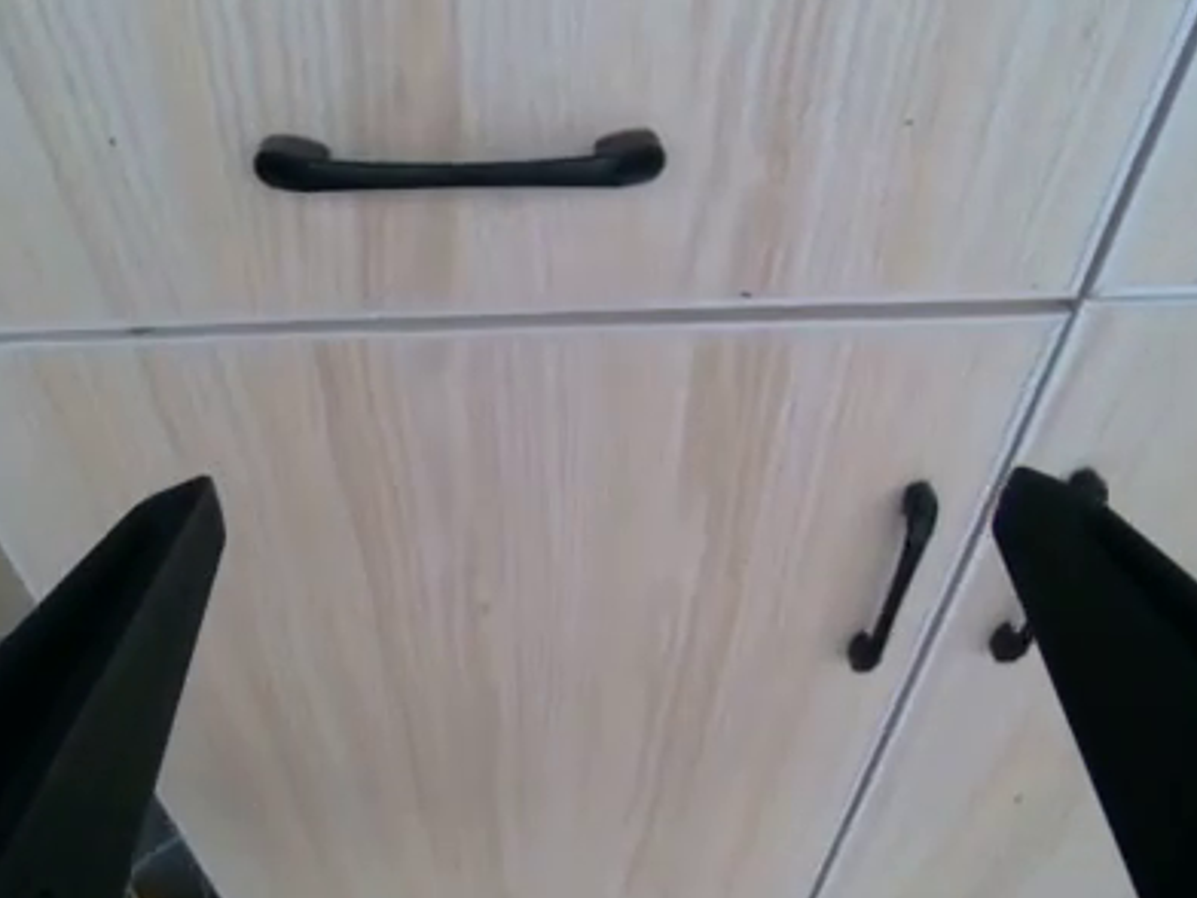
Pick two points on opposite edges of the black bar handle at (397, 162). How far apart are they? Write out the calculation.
True span ≈ 13.7 cm
Endpoints: (254, 165), (664, 158)
Apparent span = sqrt((664 - 254)^2 + (165 - 158)^2) = 410 px
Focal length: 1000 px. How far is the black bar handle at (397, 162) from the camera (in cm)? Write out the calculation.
Distance = focal length * true span / apparent span = 1000 * 13.7 / 410 = 33.4 cm
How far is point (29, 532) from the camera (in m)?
0.454
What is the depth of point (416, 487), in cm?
45.8
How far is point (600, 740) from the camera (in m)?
0.643
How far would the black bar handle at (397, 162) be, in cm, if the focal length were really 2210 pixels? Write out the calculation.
Distance = focal length * true span / apparent span = 2210 * 13.7 / 410 = 73.8 cm
